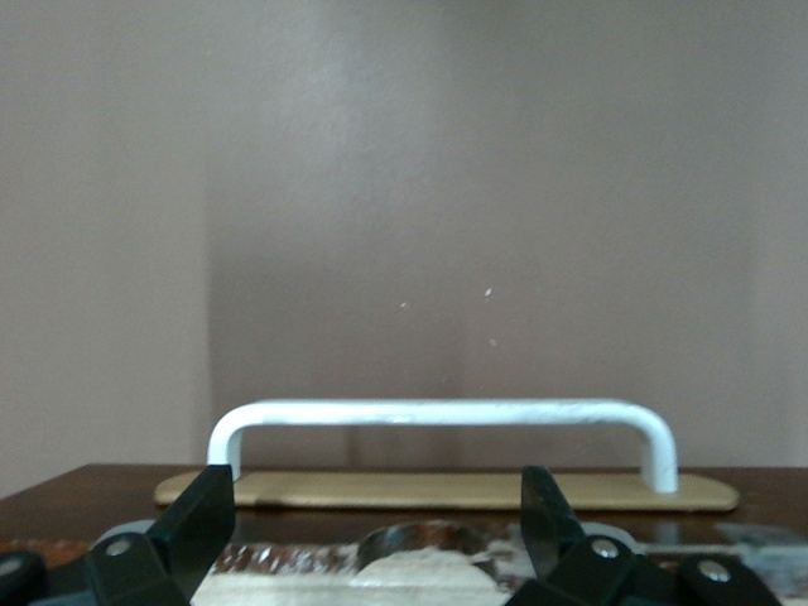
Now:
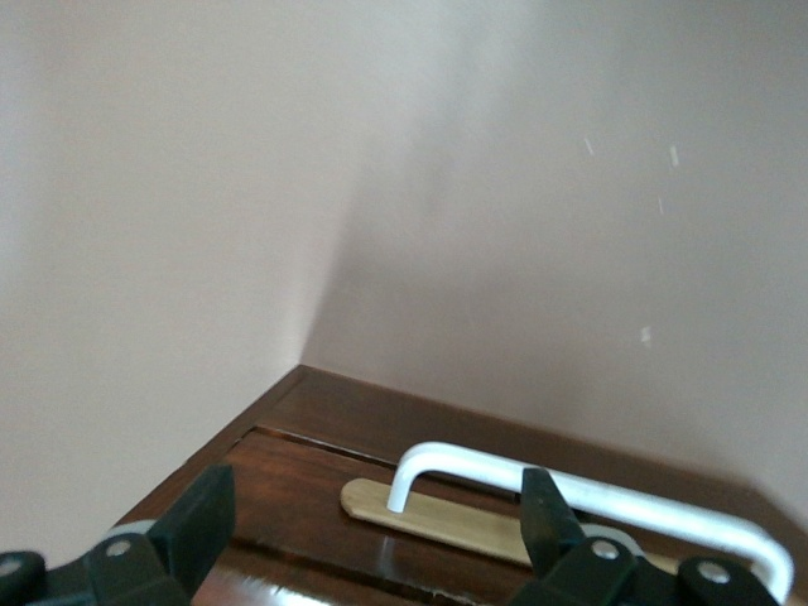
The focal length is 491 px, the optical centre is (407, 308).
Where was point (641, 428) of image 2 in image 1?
hidden
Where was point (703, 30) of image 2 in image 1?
[470, 174]
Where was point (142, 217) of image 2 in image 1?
out of view
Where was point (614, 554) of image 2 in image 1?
on the gripper
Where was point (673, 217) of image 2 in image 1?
[508, 350]
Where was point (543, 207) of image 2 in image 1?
[379, 376]
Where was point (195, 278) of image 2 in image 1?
hidden
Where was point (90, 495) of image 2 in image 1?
out of view
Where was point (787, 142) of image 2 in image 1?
[586, 250]
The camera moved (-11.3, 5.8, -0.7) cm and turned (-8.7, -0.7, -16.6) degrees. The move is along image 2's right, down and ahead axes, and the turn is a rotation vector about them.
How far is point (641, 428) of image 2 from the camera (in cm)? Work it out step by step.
Match in image 1: hidden, so can't triangulate
Depth by eye ≈ 35.4 cm
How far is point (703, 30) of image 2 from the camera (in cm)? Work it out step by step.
Match in image 1: (470, 174)
Lens distortion: small
With the camera's turn undone = (470, 174) rotated by (8.7, 0.7, 16.6) degrees = (528, 117)
Shift in x = 528 - 703 = -175 px
Pixels from centre = 528 - 407 = 121 px
Depth = (focal length * move right - pixels from centre * move ahead) / shift = (491 * (-11.3) - 121 * (-0.7)) / (-175) = (-5548.3 - (-84.7)) / (-175) = -5463.6 / (-175) = 31.2 cm
